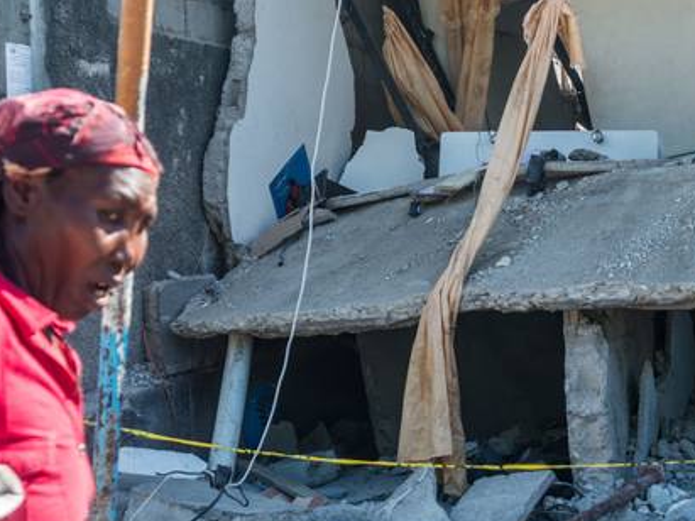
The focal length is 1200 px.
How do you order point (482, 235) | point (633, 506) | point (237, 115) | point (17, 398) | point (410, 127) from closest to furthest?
1. point (17, 398)
2. point (633, 506)
3. point (482, 235)
4. point (237, 115)
5. point (410, 127)

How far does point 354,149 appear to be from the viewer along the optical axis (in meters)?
9.30

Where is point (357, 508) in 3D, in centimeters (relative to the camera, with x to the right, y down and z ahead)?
(5, 125, 601)

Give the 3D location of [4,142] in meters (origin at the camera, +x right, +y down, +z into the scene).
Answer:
(-0.47, -0.16, 1.68)

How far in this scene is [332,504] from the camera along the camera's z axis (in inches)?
242

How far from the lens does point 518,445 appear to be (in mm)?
7151

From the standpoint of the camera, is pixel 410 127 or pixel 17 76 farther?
pixel 410 127

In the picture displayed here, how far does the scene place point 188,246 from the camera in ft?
25.0

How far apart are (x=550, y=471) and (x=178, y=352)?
8.47 ft

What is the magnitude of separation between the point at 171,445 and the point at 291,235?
1.59 metres

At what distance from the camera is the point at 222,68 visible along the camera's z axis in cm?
806

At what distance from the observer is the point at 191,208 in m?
7.69

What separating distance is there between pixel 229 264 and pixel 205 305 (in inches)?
22.1

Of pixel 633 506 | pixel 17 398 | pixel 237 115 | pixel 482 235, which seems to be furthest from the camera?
pixel 237 115

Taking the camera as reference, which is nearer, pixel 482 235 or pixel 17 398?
pixel 17 398

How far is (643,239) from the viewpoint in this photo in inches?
239

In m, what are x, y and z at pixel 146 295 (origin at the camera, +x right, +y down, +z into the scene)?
(-1.20, 0.21, 7.25)

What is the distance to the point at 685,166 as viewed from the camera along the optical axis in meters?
6.72

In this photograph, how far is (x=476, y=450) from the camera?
23.1ft

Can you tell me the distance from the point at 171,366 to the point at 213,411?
0.52 metres

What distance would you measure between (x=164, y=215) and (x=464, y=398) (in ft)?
7.12

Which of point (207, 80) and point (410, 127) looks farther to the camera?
point (410, 127)

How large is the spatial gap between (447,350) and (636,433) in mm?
1188
